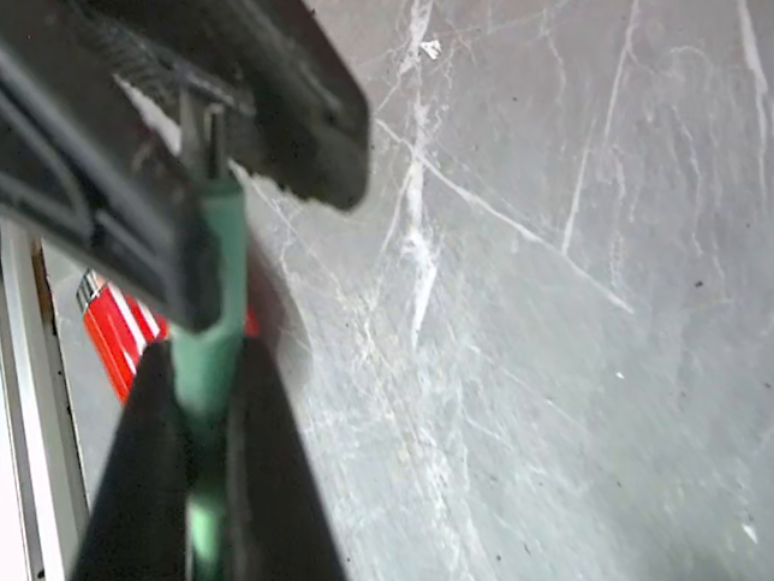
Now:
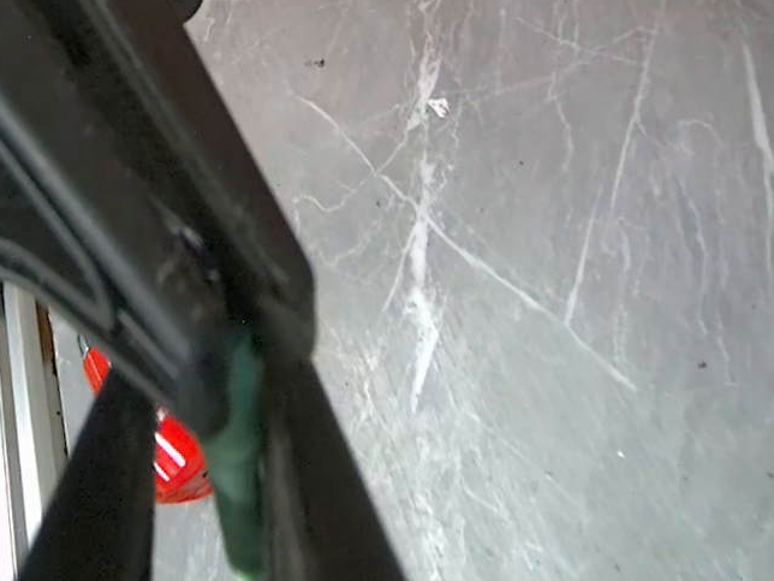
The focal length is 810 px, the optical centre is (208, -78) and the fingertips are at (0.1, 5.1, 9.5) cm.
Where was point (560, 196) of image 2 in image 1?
[554, 129]
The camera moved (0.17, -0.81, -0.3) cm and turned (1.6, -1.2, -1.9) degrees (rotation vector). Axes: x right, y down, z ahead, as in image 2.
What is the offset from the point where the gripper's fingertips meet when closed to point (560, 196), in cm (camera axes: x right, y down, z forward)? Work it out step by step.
Same point in image 1: (554, 129)
Lens distortion: small, but non-square pixels can throw off triangulation
Depth by eye: about 23.9 cm
Right of the camera: about 10.4 cm
Down from the camera: about 7.6 cm
From the fingertips = (right, down, depth) - fingertips = (10.4, 7.6, 23.9) - (0.1, 5.1, 9.5) = (10.3, 2.5, 14.4) cm
Is that point where the fingertips would close? no
